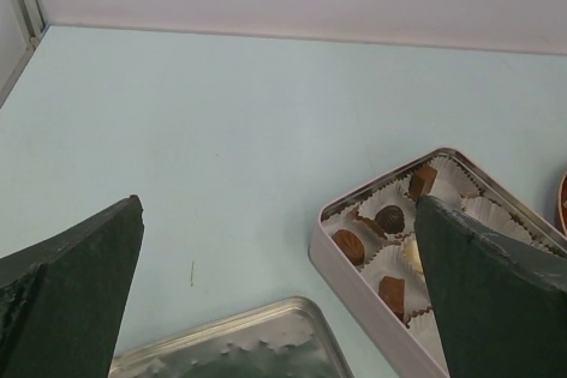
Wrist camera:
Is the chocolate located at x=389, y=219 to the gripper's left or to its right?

right

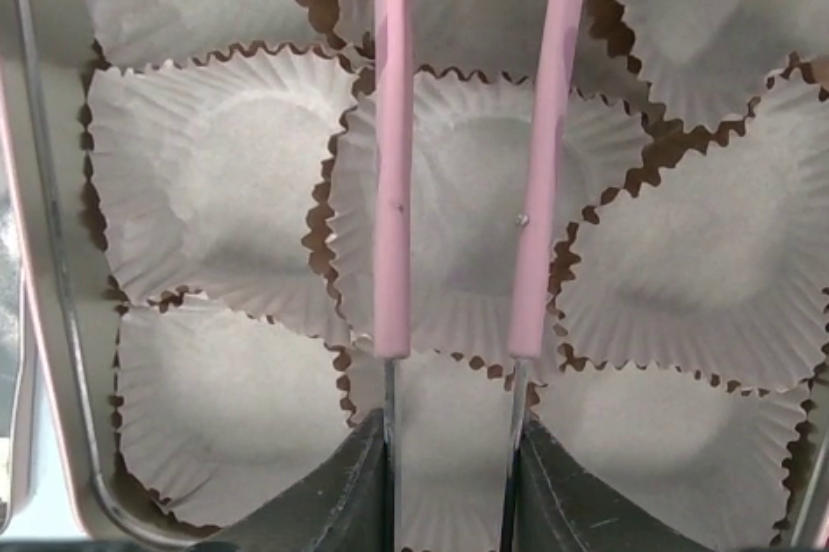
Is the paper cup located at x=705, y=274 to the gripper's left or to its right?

right

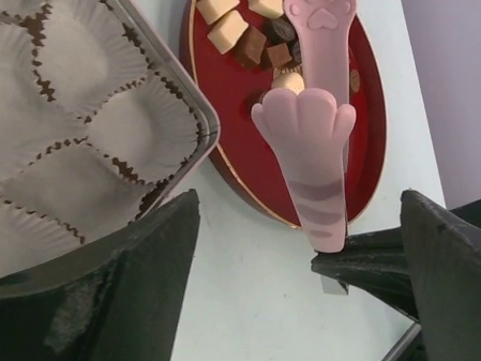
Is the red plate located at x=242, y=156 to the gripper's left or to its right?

left

